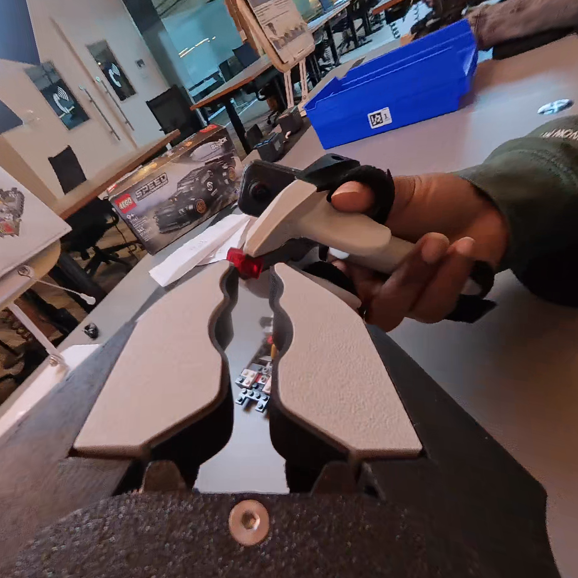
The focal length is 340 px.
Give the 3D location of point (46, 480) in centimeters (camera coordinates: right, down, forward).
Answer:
(-4.1, 3.3, 5.3)

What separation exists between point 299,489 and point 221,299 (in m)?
0.184

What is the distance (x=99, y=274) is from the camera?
114.47 inches

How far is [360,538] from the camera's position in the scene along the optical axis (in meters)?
0.049

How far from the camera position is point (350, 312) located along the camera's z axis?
10.2cm

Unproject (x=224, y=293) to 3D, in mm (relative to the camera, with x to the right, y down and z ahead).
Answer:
(-21, 1, 106)

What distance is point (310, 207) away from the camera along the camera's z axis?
168 mm

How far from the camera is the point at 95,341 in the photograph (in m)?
0.502

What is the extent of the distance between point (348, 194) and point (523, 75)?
0.656 meters

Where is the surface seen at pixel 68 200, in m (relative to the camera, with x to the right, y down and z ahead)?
(-1.288, -0.512, 1.826)

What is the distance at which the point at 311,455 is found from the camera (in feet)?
0.227

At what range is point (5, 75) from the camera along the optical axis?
12.346 ft

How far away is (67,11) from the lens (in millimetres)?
4280

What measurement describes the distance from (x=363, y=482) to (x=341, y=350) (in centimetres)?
3.1

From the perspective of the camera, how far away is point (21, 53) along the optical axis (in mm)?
485

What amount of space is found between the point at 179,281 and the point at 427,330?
0.390 m

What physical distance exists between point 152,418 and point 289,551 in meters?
0.035
